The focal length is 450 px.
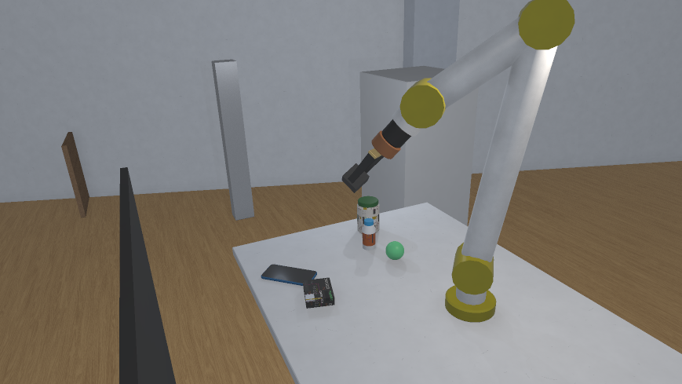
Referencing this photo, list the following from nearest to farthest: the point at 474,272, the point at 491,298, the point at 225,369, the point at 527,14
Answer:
the point at 527,14 → the point at 474,272 → the point at 491,298 → the point at 225,369

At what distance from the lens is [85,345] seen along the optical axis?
196.4 cm

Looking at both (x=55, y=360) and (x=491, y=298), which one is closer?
(x=491, y=298)

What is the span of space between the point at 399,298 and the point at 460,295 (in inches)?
6.34

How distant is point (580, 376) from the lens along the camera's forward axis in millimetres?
915

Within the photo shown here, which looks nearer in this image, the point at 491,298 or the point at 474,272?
the point at 474,272

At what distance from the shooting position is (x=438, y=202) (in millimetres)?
2540

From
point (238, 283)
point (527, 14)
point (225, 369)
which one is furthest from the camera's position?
point (238, 283)

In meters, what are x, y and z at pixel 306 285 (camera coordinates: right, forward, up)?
(-0.093, 1.203, -0.252)

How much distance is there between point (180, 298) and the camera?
227.1 cm

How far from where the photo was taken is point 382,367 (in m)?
0.954

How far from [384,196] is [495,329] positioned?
160.4cm

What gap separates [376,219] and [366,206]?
61 mm

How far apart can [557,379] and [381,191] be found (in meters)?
1.795

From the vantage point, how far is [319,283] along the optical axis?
1.208 metres

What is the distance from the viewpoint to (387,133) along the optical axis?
1013 millimetres

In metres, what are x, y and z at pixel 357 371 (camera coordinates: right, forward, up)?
(0.035, 0.944, -0.380)

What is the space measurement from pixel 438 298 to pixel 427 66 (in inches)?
75.47

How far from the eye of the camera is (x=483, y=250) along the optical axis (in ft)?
3.367

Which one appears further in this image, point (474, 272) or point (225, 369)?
point (225, 369)

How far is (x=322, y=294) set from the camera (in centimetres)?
116.4

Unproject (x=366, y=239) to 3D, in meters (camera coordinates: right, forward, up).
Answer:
(0.081, 1.406, -0.149)

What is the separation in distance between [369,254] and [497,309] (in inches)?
16.67
